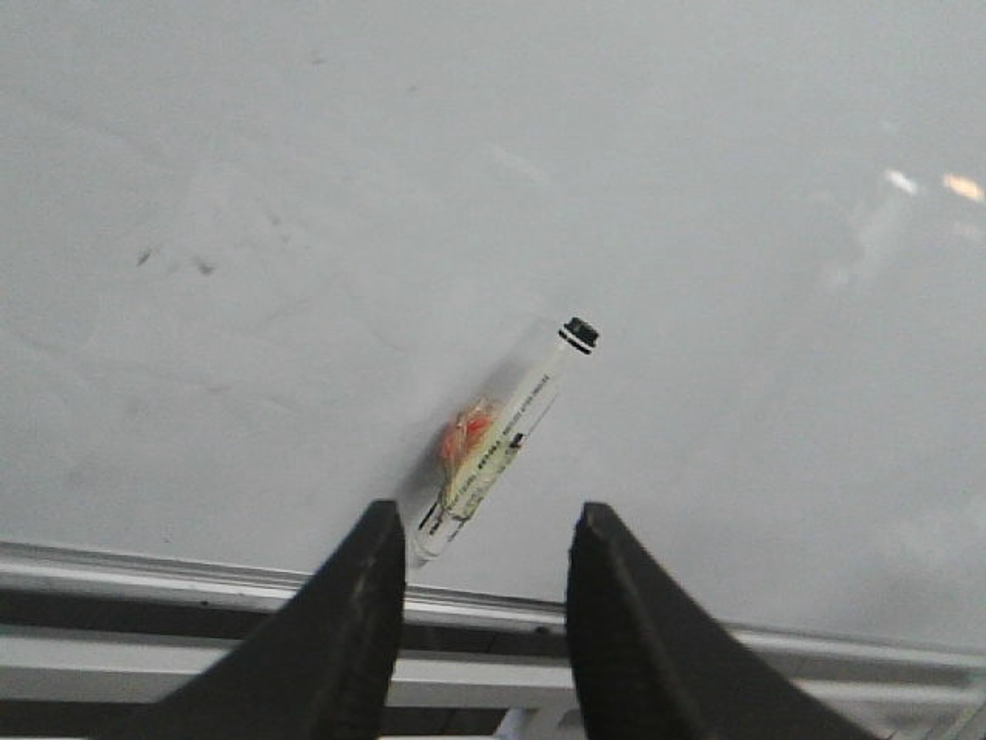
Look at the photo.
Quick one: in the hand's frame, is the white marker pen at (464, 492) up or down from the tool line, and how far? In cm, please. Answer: Down: 9.5 cm.
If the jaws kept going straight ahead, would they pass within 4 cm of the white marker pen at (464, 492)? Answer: No.
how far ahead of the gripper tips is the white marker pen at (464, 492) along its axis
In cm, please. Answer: About 17.1 cm.
